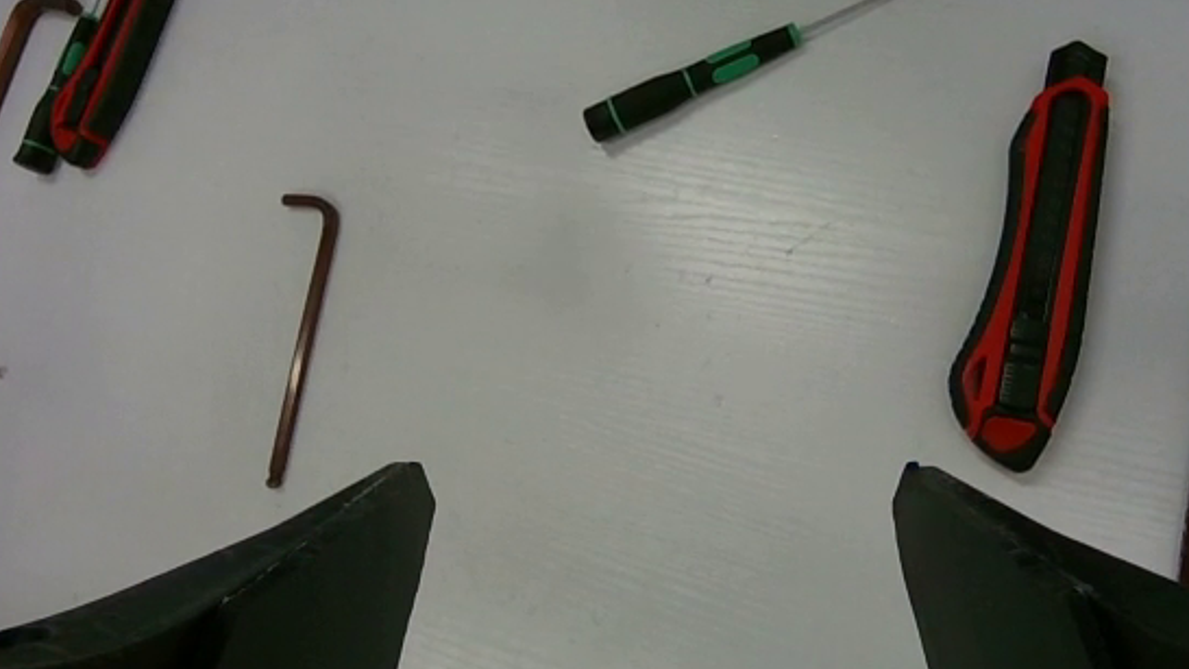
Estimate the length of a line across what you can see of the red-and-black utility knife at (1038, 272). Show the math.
True size ~ 15.4 cm
Endpoints: (989, 456), (1098, 52)
Apparent size = sqrt((1098 - 989)**2 + (456 - 52)**2) = 418 px
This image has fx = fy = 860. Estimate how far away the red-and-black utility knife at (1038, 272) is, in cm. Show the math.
Distance = focal length * true size / apparent size = 860 * 15.4 / 418 = 31.7 cm
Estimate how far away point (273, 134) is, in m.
0.45
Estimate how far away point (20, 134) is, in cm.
50.6
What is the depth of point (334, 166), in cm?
43.0
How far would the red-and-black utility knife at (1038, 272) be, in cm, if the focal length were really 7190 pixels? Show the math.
Distance = focal length * true size / apparent size = 7190 * 15.4 / 418 = 264.9 cm
